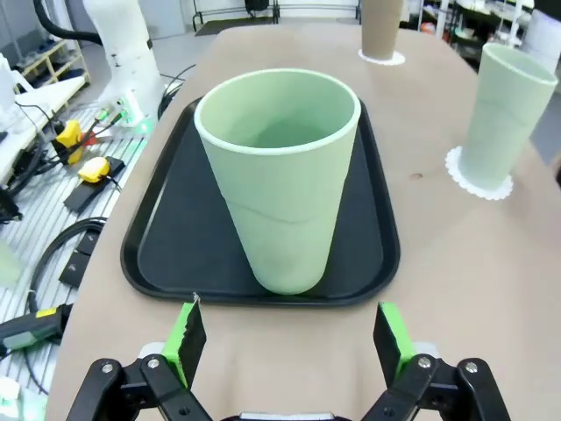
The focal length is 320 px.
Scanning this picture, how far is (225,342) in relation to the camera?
0.787 ft

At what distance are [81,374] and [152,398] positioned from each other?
20.1 cm

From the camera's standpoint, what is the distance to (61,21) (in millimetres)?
2460

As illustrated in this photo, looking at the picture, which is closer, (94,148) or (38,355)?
(38,355)

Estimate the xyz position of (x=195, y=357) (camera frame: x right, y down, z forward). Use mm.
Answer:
(-36, 56, 118)

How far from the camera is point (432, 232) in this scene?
0.962ft

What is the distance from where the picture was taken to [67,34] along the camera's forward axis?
49.8 centimetres

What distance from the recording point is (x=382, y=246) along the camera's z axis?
0.283 metres

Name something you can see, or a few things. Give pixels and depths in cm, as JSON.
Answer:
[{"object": "cup", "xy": [280, 175], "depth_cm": 14.2}, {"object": "floor", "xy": [53, 175], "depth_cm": 62.3}]

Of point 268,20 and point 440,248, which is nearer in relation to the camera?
point 440,248

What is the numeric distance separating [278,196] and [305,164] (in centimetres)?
2.3

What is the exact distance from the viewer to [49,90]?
2.649ft

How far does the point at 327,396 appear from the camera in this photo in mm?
208

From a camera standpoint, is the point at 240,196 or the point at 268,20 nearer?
the point at 240,196

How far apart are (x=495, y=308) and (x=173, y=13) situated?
407.6 cm

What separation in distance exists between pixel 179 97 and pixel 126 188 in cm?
21.6

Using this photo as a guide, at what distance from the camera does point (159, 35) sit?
3287 mm

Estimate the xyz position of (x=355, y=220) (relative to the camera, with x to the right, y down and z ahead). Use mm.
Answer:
(72, 1, 306)
